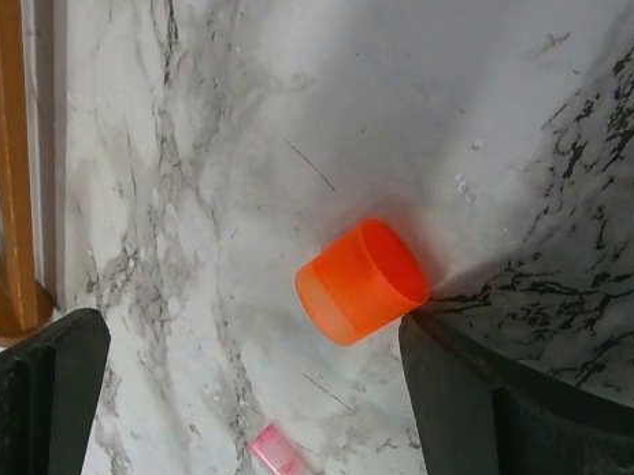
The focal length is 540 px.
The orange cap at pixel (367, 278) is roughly 3.2 centimetres across.
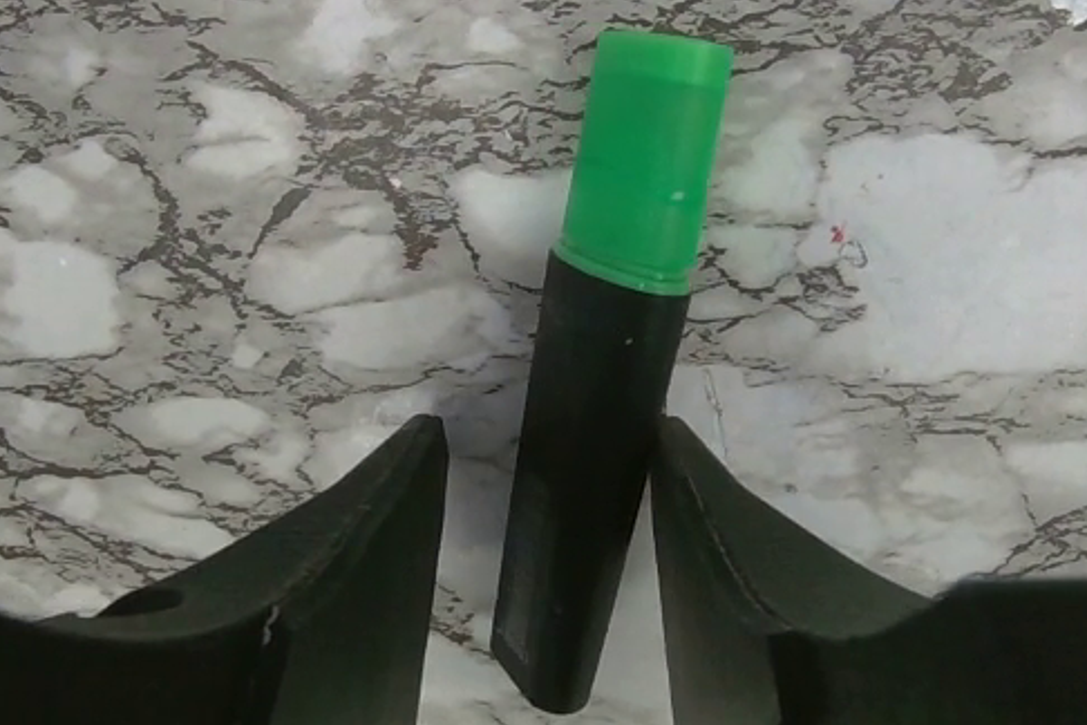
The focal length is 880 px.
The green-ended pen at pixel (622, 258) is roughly 2.1 centimetres across.
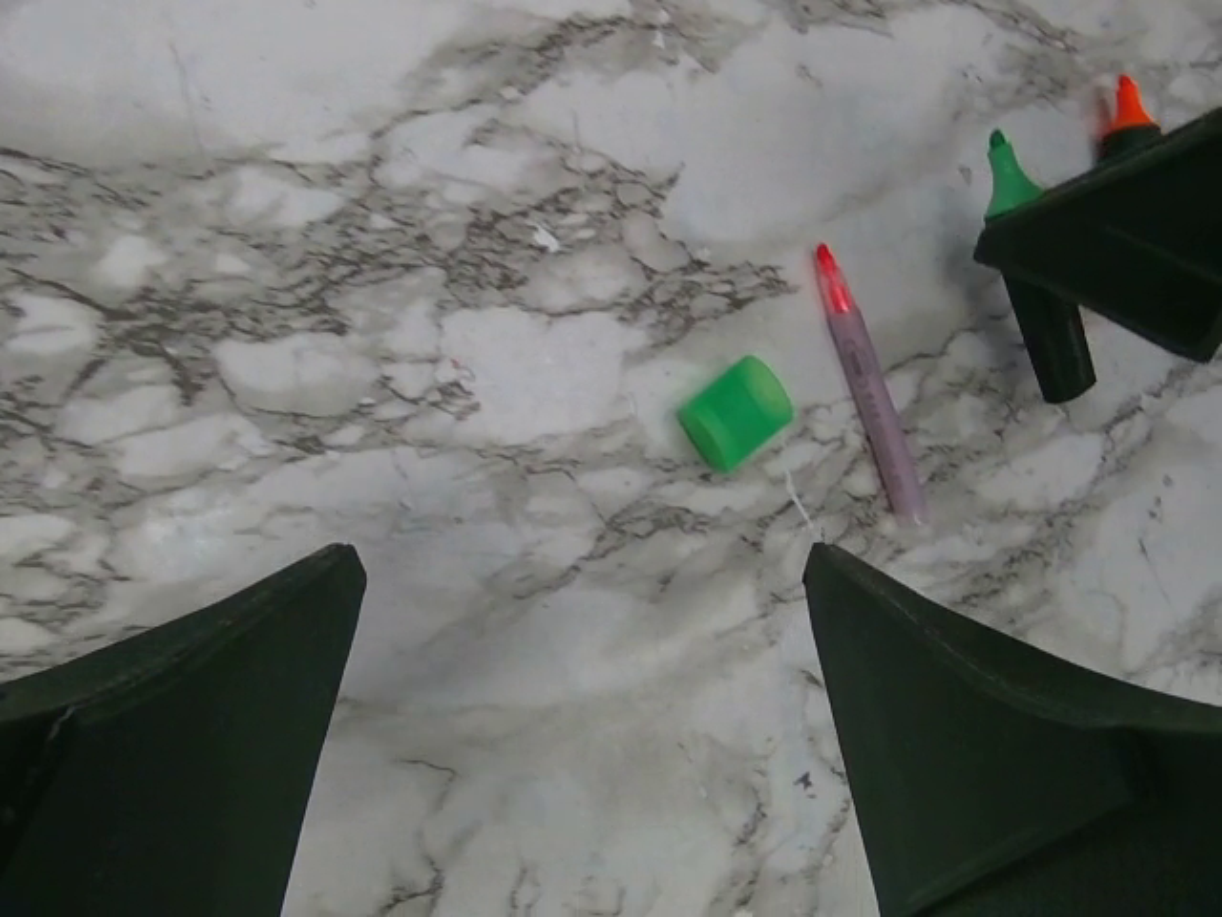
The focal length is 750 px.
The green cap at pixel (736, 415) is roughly 2.5 centimetres across.
